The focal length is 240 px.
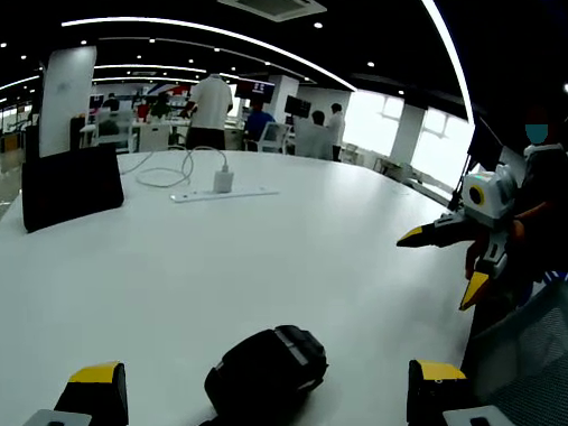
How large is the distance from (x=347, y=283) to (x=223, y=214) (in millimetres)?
279

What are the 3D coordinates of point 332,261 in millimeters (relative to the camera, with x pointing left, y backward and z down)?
(-84, -400, 83)

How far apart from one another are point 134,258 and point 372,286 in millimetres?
371

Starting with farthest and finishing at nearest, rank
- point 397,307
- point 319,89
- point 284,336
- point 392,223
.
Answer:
point 319,89 > point 392,223 > point 397,307 > point 284,336

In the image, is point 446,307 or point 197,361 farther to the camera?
point 446,307

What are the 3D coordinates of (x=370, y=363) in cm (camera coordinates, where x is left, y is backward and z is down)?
(-9.9, -21.4, 16.4)

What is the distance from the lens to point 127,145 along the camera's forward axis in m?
2.395

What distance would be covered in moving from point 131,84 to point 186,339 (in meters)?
7.406

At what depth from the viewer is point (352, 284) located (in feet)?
1.154

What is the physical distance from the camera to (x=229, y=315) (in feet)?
0.798

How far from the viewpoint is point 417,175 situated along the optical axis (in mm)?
4759

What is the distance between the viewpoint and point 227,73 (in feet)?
20.082

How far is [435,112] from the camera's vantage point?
14.792ft

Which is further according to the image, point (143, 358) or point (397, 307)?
point (397, 307)

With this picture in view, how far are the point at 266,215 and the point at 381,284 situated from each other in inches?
10.95

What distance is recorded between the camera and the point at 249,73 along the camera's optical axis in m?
6.425

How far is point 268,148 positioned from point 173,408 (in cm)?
323.0

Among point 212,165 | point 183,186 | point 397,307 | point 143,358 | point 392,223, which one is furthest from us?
point 212,165

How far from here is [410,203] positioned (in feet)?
3.650

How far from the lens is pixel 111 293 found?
0.219 metres

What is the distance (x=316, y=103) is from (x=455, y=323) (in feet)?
23.882

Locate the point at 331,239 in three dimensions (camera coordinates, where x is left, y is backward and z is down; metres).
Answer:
(-0.097, -0.485, 0.053)
